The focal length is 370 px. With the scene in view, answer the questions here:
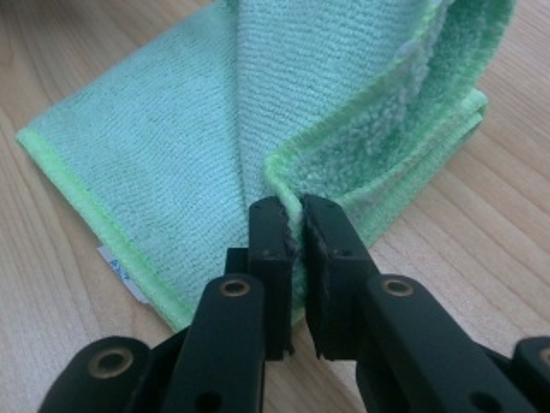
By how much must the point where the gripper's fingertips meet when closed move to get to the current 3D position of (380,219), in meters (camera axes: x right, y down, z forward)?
(0.024, -0.003, -0.011)

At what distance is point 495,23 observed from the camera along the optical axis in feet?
0.304

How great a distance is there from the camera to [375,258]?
4.44 inches

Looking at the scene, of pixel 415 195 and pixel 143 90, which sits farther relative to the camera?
pixel 143 90

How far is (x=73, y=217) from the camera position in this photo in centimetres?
13.1

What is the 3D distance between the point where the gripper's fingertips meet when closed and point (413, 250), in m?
0.041

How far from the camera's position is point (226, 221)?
3.93 inches

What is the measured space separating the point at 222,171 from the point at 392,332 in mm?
69

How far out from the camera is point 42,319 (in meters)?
0.116

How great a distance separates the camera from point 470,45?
0.095 meters

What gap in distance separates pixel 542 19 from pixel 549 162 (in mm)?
74

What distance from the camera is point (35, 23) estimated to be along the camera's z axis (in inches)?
7.41

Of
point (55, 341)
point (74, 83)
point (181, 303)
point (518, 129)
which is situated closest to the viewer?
point (181, 303)

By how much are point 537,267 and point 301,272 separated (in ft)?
0.249

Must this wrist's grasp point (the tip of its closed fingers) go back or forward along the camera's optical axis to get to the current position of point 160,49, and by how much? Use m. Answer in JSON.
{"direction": "forward", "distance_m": 0.039}

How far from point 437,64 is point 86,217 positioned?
107 millimetres

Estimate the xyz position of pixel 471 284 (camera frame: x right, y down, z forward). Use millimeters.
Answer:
(58, 23, 113)

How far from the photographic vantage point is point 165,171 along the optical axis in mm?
115

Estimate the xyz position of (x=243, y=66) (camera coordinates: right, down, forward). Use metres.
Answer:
(-0.011, -0.047, 0.125)

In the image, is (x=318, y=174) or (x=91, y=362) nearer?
(x=91, y=362)

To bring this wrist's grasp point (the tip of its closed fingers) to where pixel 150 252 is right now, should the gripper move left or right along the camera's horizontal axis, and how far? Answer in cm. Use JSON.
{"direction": "left", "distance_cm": 3.7}

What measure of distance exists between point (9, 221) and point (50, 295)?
37mm

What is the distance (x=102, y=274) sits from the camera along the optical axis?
122 mm

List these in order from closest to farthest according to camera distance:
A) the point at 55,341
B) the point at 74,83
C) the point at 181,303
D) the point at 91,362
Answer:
the point at 91,362 < the point at 181,303 < the point at 55,341 < the point at 74,83

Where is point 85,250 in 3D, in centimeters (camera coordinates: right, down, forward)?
(-6.6, 1.5, 12.6)

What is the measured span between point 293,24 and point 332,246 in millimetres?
72

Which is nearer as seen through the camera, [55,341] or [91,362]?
[91,362]
